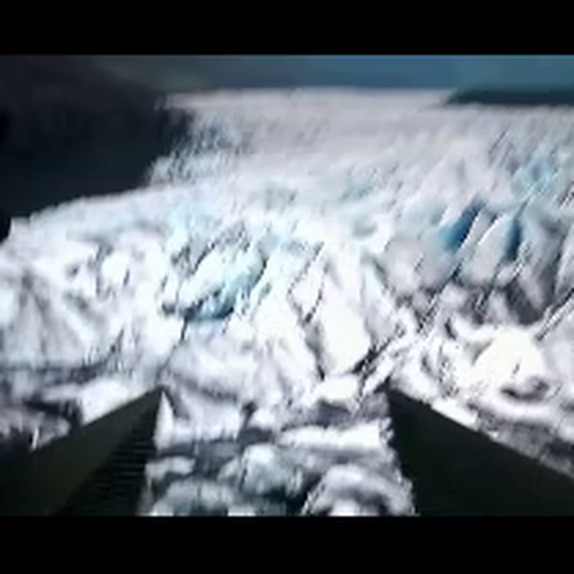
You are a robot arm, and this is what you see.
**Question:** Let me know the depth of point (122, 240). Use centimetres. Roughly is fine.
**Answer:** 57cm

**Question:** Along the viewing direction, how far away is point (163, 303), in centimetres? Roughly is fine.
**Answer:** 55cm

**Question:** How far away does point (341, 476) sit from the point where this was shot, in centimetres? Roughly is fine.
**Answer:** 49cm

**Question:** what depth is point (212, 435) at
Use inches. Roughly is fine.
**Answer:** 20in

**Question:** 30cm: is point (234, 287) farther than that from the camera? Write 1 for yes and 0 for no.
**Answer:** 1

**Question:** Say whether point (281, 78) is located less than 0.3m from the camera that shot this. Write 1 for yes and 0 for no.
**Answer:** 0

